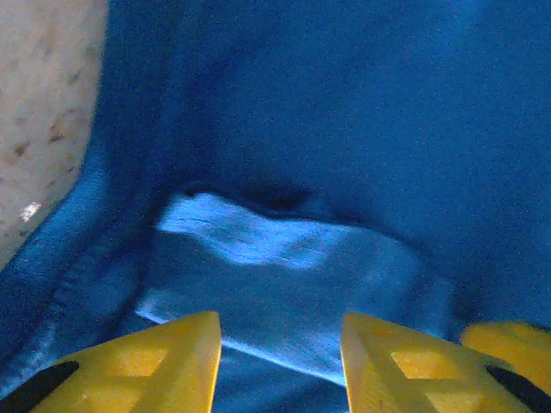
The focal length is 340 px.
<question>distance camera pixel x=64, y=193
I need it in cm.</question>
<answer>10 cm</answer>
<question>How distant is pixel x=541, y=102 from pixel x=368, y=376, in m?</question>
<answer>0.16 m</answer>
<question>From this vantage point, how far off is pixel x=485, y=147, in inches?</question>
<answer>6 in</answer>
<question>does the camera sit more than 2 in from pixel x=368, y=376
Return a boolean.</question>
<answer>true</answer>
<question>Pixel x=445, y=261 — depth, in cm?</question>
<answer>18 cm</answer>
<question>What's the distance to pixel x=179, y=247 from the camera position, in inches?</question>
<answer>4 in</answer>
